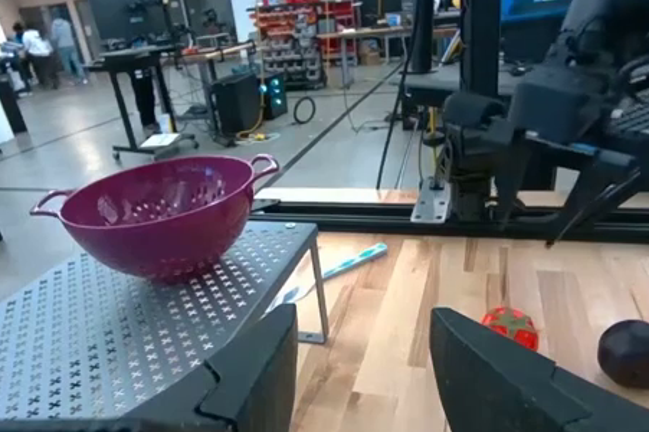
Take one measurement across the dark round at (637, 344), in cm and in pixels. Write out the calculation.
True size ≈ 5.6 cm
Edge pixels: (637, 320), (637, 388)
Apparent size = 388 − 320 = 68 px
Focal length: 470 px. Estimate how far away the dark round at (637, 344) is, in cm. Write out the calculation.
Distance = focal length × true size / apparent size = 470 × 5.6 / 68 = 38.7 cm
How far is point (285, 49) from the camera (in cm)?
464.0
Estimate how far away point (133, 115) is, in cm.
431.9
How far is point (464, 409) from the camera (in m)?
0.087
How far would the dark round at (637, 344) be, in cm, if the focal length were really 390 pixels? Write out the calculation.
Distance = focal length × true size / apparent size = 390 × 5.6 / 68 = 32.1 cm
